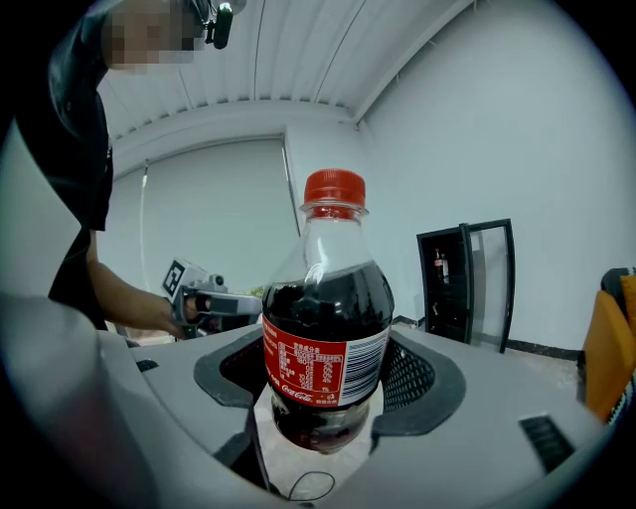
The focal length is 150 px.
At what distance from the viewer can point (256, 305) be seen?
196mm

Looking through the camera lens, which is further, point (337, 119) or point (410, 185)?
point (337, 119)

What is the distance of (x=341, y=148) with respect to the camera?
1.547 meters

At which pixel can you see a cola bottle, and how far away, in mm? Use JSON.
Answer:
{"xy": [327, 339], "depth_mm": 53}

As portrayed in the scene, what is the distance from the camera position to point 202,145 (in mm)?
1220

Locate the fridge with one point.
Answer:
[466, 279]

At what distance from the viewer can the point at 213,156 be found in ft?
4.165

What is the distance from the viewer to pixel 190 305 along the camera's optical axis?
188mm

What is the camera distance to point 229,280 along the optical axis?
1.272 metres

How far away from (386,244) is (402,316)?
90.7cm

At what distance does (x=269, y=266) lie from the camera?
1.388 meters

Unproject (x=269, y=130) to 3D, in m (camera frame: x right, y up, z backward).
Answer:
(-0.578, 1.398, -1.401)

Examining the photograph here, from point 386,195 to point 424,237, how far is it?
33.83 inches

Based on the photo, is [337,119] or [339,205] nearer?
[339,205]

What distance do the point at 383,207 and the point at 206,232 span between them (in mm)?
1897

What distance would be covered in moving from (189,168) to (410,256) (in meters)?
2.568

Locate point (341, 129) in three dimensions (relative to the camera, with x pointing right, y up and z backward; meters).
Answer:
(0.264, 1.546, -1.575)

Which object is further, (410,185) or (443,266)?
(410,185)

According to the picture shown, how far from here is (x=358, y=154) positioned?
5.272 ft
